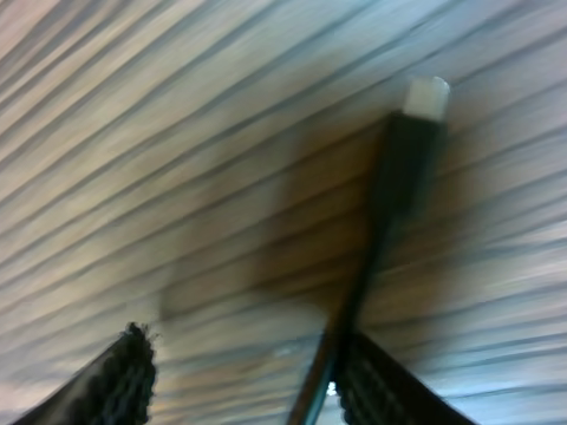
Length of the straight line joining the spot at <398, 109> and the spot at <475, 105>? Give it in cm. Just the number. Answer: 1.5
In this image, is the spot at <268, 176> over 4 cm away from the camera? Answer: Yes
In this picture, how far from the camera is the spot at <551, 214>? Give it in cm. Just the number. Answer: 8.4
